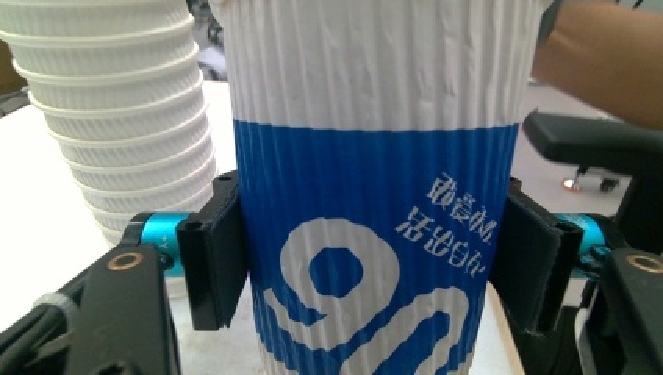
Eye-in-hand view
Query: Of pixel (24, 47) and pixel (204, 282), is the latter farther from the camera? Write 1 for yes and 0 for no.
Result: 0
Query: depth from camera for pixel (407, 257)
Tell me briefly.
Result: The camera is 0.068 metres from pixel (407, 257).
Query: Tell me how far into the scene pixel (399, 257) sits, measured from the camera. Tell me briefly.
Result: Estimated at 0.068 metres.
Query: Give me the range from the camera to pixel (447, 252). Tell me briefly.
Result: Estimated at 0.069 metres.
Query: How far back from the lens is pixel (455, 203)? Tell me briefly.
Result: About 0.066 metres from the camera.
